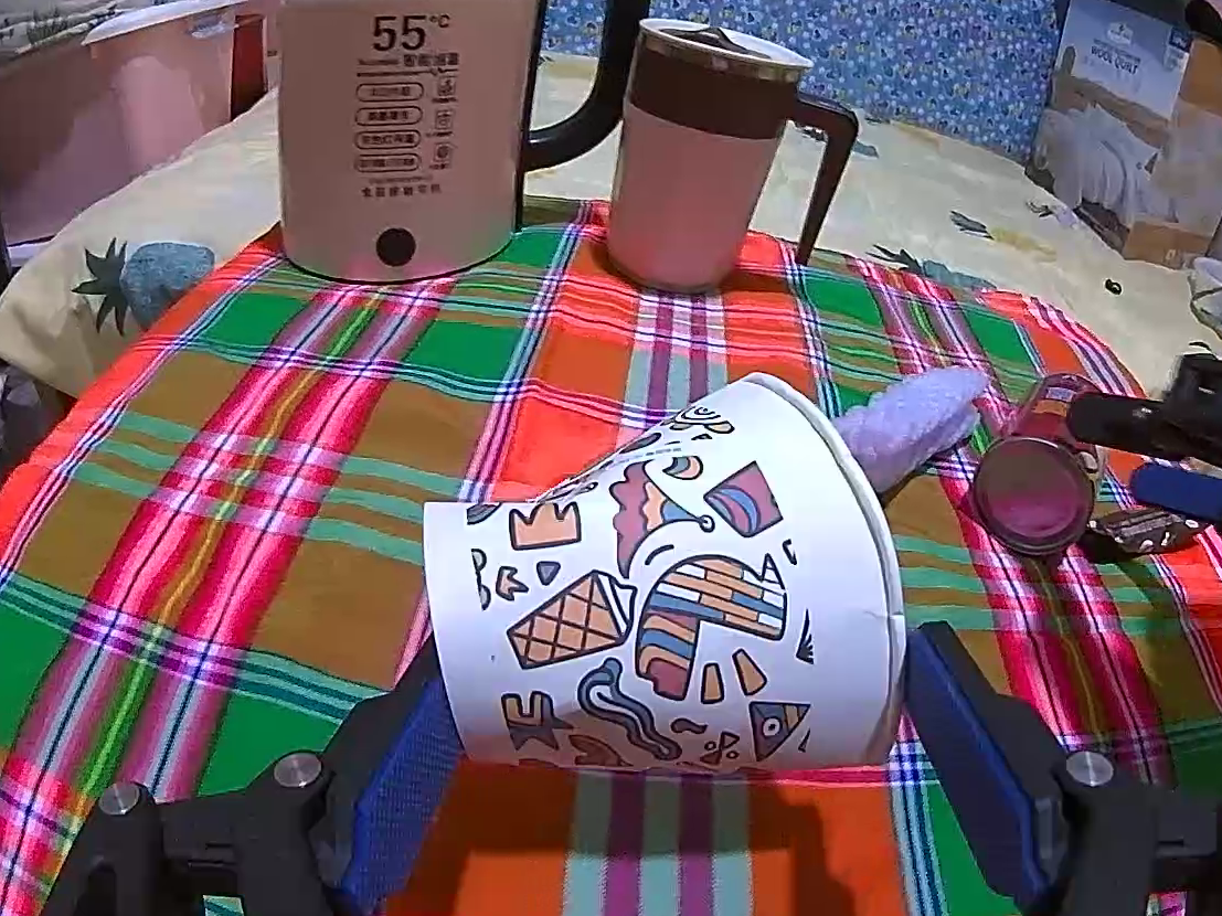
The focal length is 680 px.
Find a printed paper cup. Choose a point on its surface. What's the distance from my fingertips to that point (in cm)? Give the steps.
Where the fingertips would meet: at (696, 625), depth ~ 13.1 cm
Printed paper cup: at (694, 604), depth ~ 10.6 cm
Forward = object depth - fingertip depth = 10.6 - 13.1 = -2.5 cm
Right of the fingertips ~ 0.0 cm
Down from the fingertips ~ -1.0 cm
Distance = sqrt(forward**2 + right**2 + down**2) = sqrt((-2.5)**2 + 0.0**2 + (-1.0)**2) = 2.7 cm
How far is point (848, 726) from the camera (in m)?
0.108
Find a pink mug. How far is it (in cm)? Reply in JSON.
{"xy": [713, 96], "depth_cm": 28.8}
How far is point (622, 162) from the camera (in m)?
0.329
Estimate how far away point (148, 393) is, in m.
0.210
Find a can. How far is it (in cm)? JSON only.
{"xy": [1038, 475], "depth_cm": 23.5}
